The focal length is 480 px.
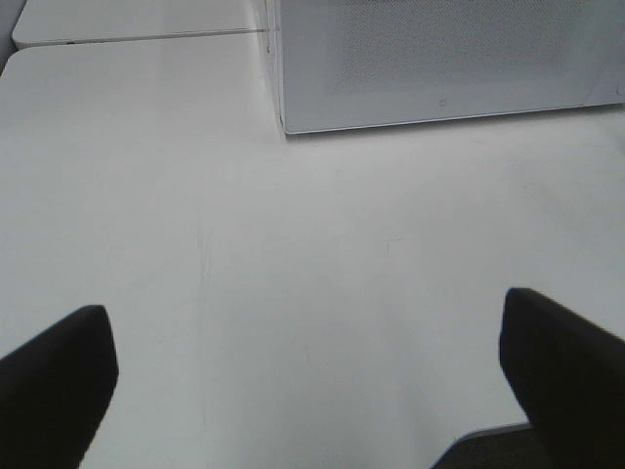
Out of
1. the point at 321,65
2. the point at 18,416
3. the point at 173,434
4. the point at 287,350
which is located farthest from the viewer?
the point at 321,65

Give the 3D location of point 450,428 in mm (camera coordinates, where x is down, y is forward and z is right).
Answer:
(149, 338, 97)

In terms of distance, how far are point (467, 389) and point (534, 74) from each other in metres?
0.35

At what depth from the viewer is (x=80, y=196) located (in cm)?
48.8

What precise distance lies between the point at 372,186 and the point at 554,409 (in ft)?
1.31

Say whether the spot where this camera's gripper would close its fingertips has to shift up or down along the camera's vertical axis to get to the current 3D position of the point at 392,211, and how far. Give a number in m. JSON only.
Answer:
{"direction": "up", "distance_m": 0.033}

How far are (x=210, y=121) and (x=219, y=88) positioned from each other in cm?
6.7

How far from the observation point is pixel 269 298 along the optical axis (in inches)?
16.04

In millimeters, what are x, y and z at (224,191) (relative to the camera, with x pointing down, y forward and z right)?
(-22, 491, -88)

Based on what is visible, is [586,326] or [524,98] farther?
[524,98]

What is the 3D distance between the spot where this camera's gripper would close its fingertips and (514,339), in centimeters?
4.9

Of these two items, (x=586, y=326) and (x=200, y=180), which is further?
(x=200, y=180)

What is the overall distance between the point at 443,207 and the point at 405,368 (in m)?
0.17

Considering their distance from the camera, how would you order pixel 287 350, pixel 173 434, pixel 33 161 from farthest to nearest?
pixel 33 161
pixel 287 350
pixel 173 434

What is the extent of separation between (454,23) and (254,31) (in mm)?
334

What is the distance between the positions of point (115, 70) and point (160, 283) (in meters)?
0.36

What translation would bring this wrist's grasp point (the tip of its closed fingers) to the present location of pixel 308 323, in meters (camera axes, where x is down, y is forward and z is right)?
(0.058, 0.270, -0.002)

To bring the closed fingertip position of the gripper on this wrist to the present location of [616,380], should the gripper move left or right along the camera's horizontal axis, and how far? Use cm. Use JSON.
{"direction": "right", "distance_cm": 5.1}

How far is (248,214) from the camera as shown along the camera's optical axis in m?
0.47

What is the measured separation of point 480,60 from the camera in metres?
0.50

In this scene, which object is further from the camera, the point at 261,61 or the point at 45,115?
the point at 261,61

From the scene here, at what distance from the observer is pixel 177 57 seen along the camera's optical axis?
65.9cm

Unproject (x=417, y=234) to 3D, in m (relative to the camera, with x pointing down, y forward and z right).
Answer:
(0.020, 0.451, 0.100)

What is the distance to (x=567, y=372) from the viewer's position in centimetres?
9.5

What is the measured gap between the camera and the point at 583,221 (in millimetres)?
460

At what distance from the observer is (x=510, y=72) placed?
51.8cm

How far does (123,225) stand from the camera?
46.3 cm
